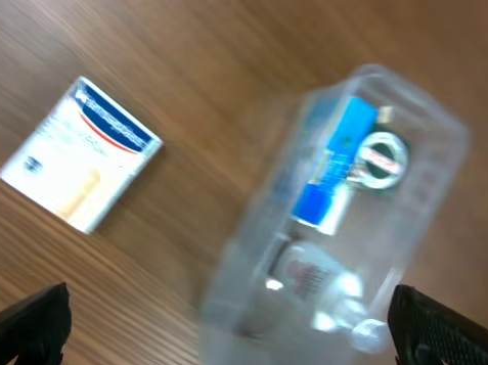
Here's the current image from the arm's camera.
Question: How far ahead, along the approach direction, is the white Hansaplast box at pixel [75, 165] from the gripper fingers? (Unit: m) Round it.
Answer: 0.19 m.

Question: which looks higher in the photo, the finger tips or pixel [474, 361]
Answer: The finger tips.

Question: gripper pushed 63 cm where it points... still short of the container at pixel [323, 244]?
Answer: No.

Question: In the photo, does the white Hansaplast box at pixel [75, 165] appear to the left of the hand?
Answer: Yes.

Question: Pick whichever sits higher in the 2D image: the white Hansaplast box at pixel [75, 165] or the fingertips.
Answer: The white Hansaplast box at pixel [75, 165].

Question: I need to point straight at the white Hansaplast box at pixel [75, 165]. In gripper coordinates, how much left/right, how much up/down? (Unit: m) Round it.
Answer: 0.13 m to the left, then 0.04 m down.

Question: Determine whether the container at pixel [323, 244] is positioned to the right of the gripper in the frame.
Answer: Yes.

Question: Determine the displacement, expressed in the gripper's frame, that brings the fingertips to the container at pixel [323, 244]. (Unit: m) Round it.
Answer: 0.11 m to the right, then 0.17 m down, then 0.25 m forward.

